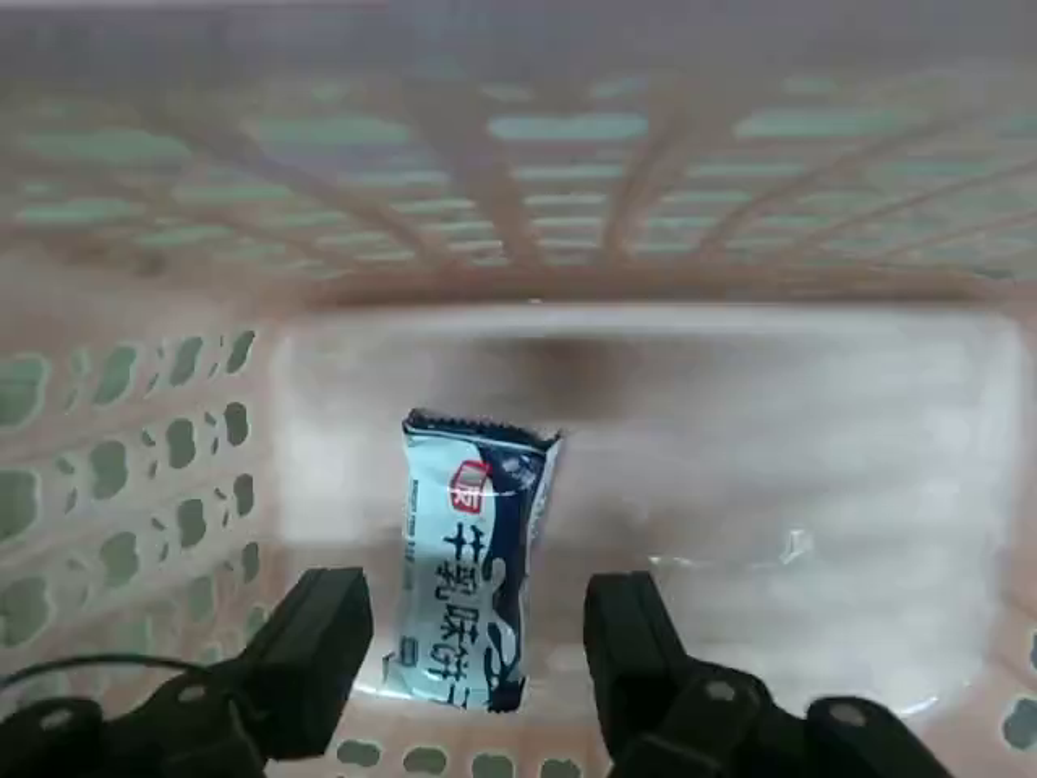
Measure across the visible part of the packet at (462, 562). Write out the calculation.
Real size ≈ 8.8 cm
Edges: (442, 701), (483, 422)
Size in pixels = √((483 − 442)² + (701 − 422)²) = 282 px
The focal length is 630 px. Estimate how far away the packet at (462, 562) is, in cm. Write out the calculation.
Depth = focal length × real size ÷ size in pixels = 630 × 8.8 ÷ 282 = 19.7 cm
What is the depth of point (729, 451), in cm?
19.9
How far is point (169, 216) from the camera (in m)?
0.092
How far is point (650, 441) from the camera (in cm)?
20.0
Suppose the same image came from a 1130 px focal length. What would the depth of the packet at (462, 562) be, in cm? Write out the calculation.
Depth = focal length × real size ÷ size in pixels = 1130 × 8.8 ÷ 282 = 35.3 cm
